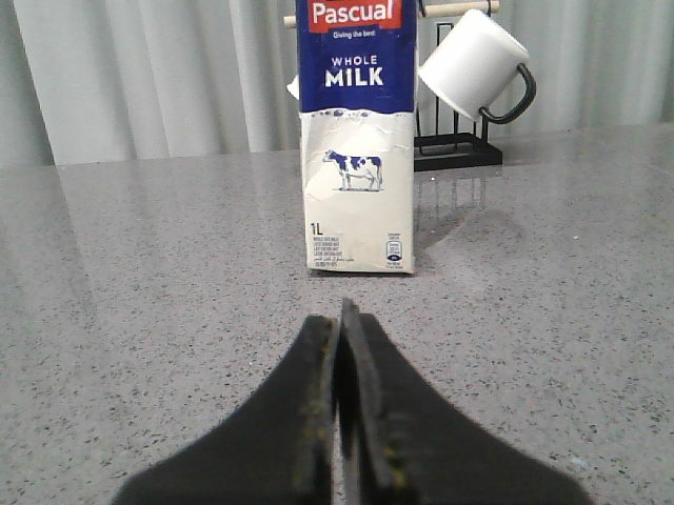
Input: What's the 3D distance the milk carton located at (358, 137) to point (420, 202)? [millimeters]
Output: around 196 millimeters
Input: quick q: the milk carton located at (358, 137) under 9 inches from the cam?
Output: no
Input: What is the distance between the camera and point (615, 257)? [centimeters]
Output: around 36.3 centimeters
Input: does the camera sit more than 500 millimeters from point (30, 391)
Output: no
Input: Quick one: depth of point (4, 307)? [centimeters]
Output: around 35.7 centimeters
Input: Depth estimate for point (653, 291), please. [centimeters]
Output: around 31.6 centimeters
